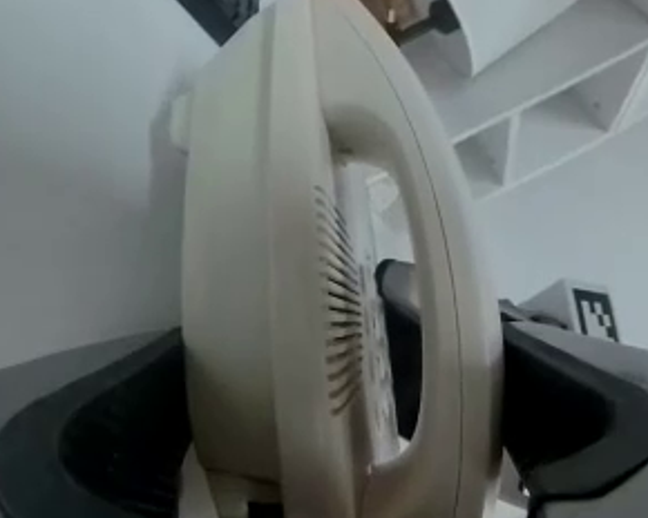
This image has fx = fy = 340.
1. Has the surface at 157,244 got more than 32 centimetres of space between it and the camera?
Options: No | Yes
No
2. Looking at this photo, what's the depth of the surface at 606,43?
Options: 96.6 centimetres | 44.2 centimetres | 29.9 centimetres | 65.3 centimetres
29.9 centimetres
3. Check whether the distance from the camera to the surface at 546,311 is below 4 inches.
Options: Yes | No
No
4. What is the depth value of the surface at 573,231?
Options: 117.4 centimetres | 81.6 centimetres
81.6 centimetres
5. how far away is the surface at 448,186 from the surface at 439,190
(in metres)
0.002 metres.
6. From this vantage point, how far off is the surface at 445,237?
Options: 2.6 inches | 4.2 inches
2.6 inches
